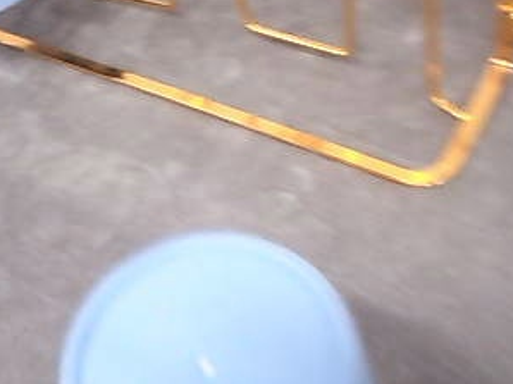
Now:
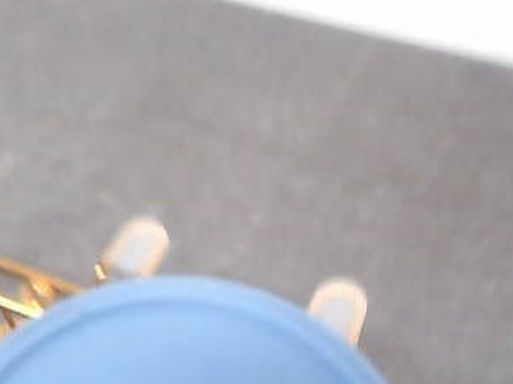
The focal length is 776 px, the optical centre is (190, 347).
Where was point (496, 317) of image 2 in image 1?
out of view
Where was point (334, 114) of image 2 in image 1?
out of view
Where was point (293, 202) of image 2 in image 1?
out of view
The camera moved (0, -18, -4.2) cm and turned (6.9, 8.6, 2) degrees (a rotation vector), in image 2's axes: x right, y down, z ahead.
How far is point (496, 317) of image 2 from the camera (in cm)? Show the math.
Match in image 1: out of view, so can't triangulate
Depth by eye ~ 42.1 cm
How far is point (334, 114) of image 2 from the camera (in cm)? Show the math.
Match in image 1: out of view, so can't triangulate
Depth by eye ~ 51.4 cm
